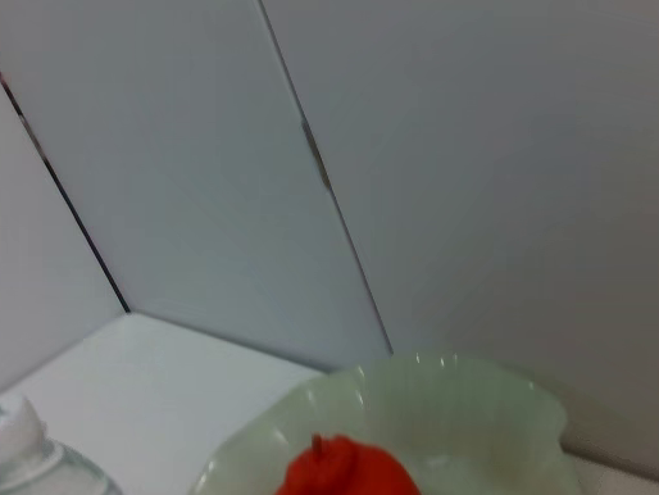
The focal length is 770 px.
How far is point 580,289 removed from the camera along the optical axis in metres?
0.38

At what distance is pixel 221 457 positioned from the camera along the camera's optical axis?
0.46 metres

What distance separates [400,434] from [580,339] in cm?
13.4

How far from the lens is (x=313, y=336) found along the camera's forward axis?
59.1cm

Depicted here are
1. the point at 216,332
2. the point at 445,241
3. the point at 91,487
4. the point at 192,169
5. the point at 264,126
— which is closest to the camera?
the point at 91,487

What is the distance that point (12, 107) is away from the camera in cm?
73.1

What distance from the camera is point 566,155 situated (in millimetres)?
346

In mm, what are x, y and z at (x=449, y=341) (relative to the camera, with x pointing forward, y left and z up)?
(475, -73, -58)

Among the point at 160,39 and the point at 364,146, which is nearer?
the point at 364,146

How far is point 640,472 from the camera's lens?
42.0cm

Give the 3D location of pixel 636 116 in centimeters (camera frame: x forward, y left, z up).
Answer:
(31.3, -12.4, 5.3)

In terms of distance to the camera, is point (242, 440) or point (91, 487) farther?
point (242, 440)

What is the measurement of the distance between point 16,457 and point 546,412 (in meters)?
0.26

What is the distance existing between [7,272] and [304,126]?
0.42 meters

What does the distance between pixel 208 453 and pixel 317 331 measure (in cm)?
11.7

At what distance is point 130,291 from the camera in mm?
806

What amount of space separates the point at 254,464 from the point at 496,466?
0.458 ft

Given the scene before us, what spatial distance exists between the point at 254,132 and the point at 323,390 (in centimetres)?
17.0

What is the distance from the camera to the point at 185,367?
2.254 feet

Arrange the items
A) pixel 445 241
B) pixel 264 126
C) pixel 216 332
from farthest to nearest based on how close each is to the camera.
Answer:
pixel 216 332, pixel 264 126, pixel 445 241

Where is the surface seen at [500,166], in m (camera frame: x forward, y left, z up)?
(0.375, -0.083, 0.039)

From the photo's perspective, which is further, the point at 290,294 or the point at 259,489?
the point at 290,294

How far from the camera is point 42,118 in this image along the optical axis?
2.342 ft
